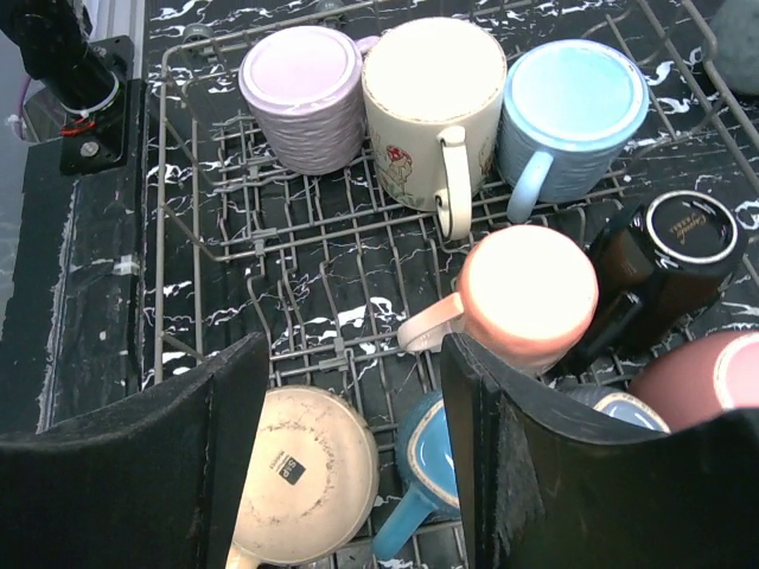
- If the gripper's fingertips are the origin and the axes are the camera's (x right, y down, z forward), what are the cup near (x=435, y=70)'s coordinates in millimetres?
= [46, -168, 171]
